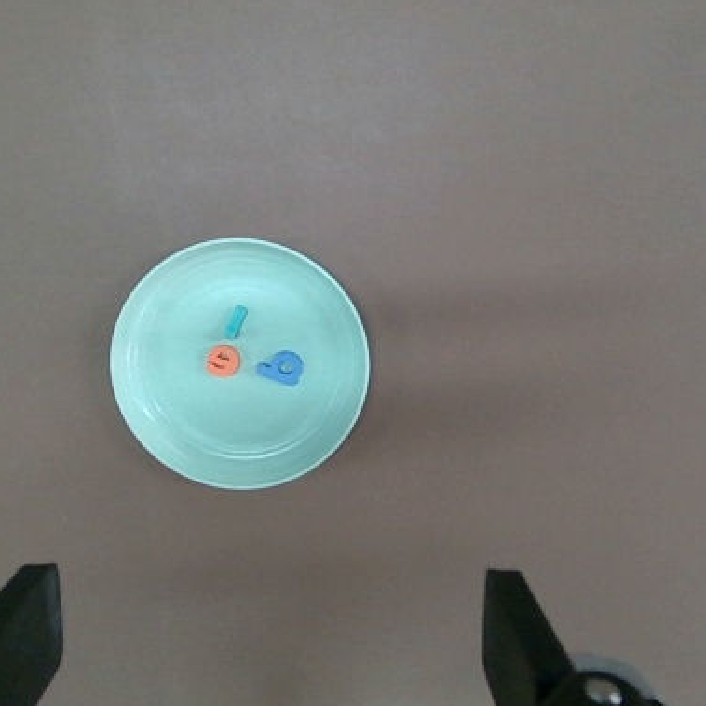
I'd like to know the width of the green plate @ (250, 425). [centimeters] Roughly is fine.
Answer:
20 centimeters
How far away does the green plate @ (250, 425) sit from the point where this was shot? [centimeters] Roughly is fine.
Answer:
58 centimeters
